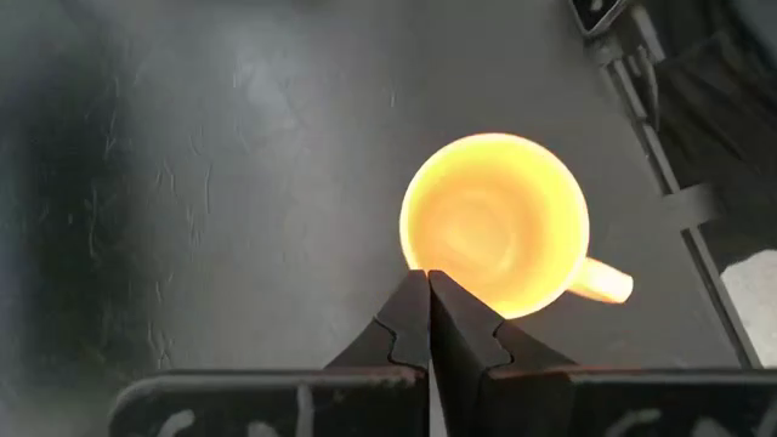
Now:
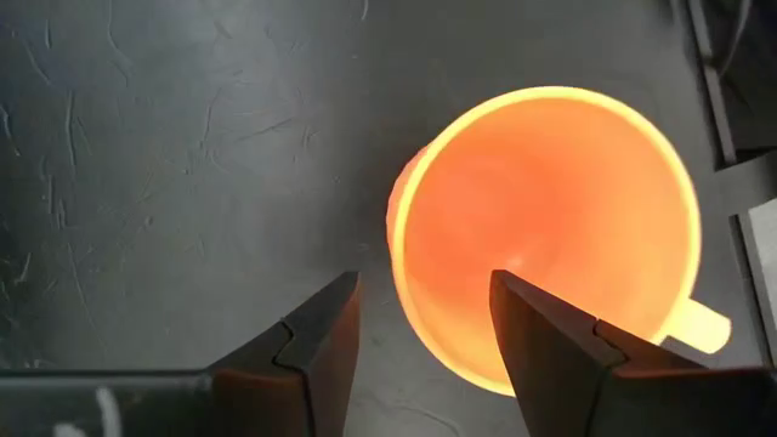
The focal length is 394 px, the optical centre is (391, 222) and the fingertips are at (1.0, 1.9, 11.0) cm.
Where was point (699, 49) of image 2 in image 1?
[636, 113]
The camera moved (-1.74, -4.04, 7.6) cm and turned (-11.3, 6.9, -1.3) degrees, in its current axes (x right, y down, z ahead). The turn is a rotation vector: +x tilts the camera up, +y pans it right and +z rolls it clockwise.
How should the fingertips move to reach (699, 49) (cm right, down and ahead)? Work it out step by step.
In image 1: (636, 113)
Lens distortion: small
With the camera's turn undone = (636, 113) rotated by (11.3, -6.9, 1.3) degrees = (593, 39)
Disparity in x = 593 - 699 = -106 px
Pixels from centre = 593 - 391 = 202 px
Depth = (focal length * move right - pixels from centre * move ahead) / disparity = (394 * (-1.74) - 202 * 7.6) / (-106) = (-685.56 - 1535.2) / (-106) = -2220.76 / (-106) = 21.0 cm
Right of the camera ≈ 16.7 cm
Down from the camera ≈ -9.4 cm
From the fingertips = (right, down, depth) - fingertips = (16.7, -9.4, 21.0) - (1.0, 1.9, 11.0) = (15.7, -11.3, 10.0) cm
Would the fingertips close on that exact spot? no
